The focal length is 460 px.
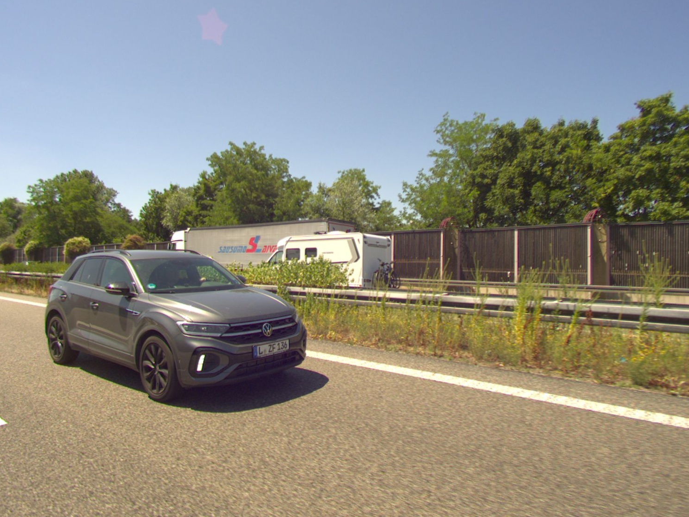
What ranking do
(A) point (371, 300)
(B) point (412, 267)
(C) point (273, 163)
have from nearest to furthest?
(A) point (371, 300)
(B) point (412, 267)
(C) point (273, 163)

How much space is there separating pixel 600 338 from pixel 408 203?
27.5 m

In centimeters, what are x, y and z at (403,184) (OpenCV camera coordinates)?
(395, -494, 3207)

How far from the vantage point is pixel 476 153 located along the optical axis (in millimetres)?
30504

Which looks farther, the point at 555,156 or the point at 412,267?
the point at 555,156

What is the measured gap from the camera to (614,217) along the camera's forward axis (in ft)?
86.3

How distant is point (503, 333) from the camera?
804cm

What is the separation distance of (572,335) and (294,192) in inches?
1635

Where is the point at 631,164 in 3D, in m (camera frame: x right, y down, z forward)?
(15.47, -4.97, 26.19)

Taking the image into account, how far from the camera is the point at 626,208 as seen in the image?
95.1ft

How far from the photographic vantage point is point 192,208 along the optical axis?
50081 millimetres

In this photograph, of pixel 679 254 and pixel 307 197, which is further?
pixel 307 197

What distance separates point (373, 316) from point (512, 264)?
21.2 m

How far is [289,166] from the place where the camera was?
156 feet

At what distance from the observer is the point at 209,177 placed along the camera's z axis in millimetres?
51911

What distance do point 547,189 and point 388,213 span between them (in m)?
19.7

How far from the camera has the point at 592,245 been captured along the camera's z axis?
80.9ft

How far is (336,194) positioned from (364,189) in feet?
19.1

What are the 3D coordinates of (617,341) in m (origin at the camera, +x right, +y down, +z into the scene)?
(3.46, 1.03, 6.18)

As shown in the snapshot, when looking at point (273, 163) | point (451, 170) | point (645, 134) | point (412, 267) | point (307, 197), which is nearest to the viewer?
point (412, 267)

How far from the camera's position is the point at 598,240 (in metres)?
25.7

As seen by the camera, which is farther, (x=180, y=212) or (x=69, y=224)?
(x=69, y=224)

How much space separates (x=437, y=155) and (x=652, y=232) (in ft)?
46.5
